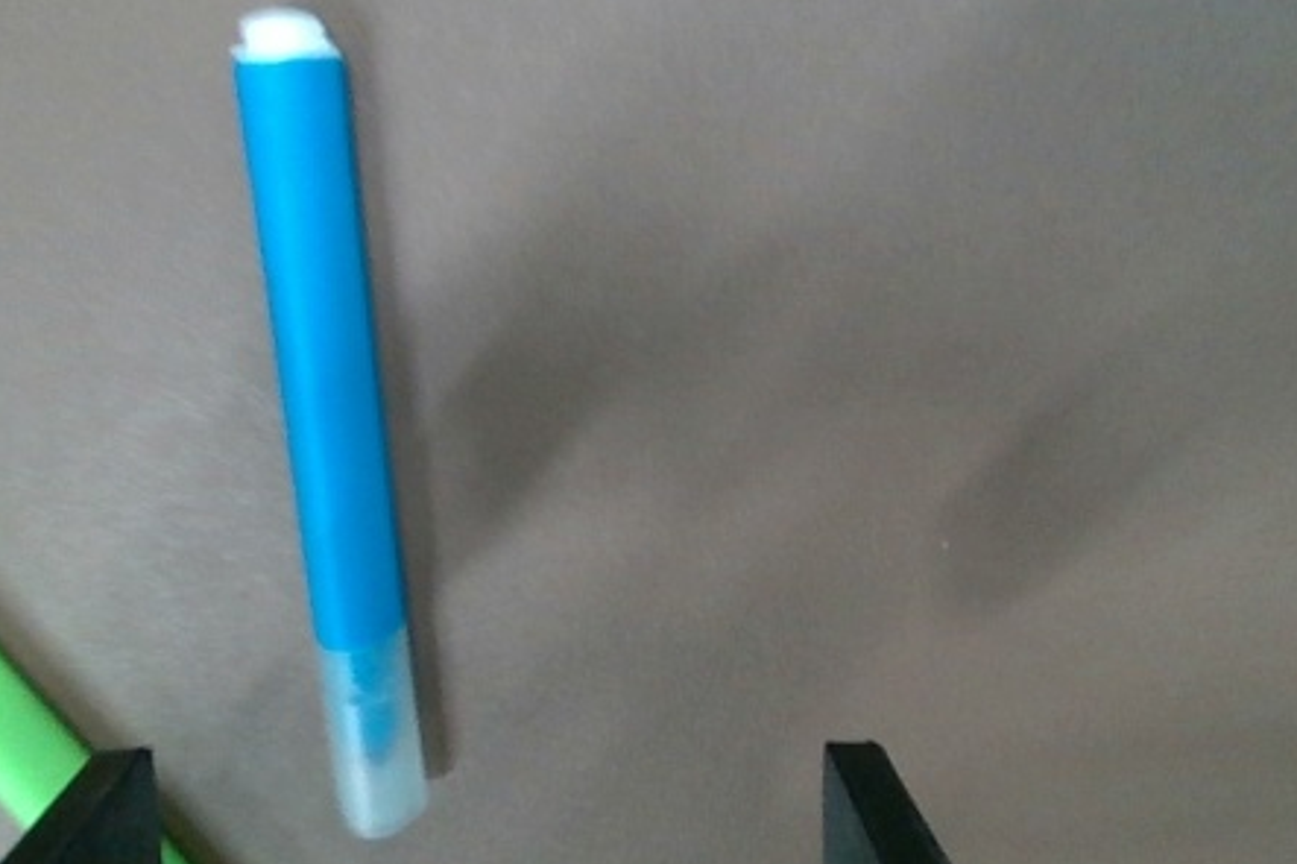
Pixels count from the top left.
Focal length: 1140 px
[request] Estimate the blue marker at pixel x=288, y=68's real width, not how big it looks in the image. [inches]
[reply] 0.6 inches.
